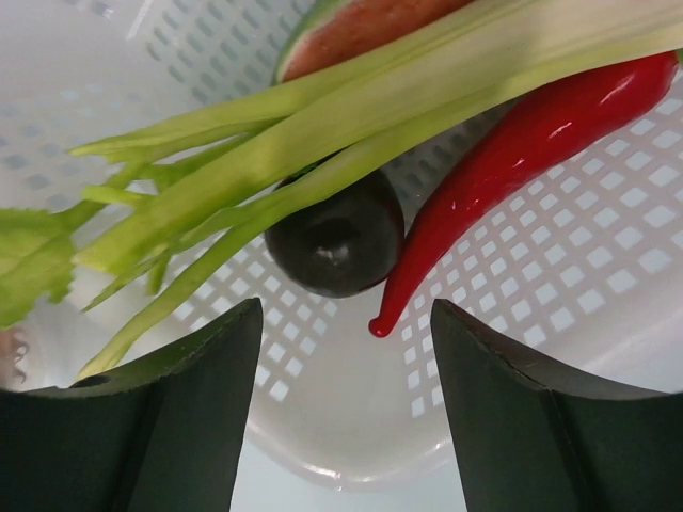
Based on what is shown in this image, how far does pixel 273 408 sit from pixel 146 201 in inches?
3.81

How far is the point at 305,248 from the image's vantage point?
18.5 centimetres

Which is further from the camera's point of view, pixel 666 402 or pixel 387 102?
pixel 387 102

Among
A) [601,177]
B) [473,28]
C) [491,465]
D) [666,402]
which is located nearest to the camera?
[666,402]

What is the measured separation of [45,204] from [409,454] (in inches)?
6.82

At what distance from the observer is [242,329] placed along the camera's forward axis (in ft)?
0.41

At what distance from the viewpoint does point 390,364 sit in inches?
7.83

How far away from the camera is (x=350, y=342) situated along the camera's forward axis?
8.24 inches

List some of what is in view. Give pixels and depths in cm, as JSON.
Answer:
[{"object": "white basket", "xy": [534, 309], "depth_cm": 15.5}, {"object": "red chili", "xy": [512, 149], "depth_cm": 18.5}]

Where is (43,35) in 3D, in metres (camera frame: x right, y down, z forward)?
(-0.133, -0.104, 0.180)

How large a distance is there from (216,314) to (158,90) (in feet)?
0.44

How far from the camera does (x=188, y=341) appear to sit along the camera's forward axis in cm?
10.6

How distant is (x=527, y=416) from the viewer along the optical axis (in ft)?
0.24

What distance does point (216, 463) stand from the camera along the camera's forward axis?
0.335 ft

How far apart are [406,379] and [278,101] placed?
131mm

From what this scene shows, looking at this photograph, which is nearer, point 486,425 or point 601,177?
point 486,425

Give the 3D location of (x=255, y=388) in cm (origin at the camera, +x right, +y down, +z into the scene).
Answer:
(-3.6, 4.9, 17.0)

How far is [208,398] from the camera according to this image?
0.317ft
